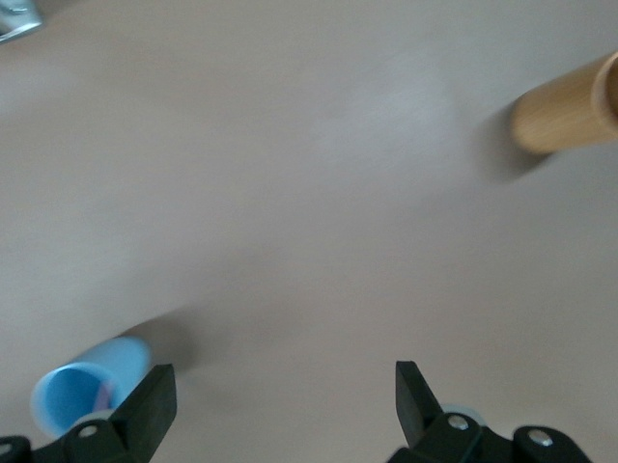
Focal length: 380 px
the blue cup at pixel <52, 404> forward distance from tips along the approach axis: 19 cm
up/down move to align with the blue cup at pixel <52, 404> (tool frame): down 13 cm
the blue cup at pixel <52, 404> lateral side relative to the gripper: left
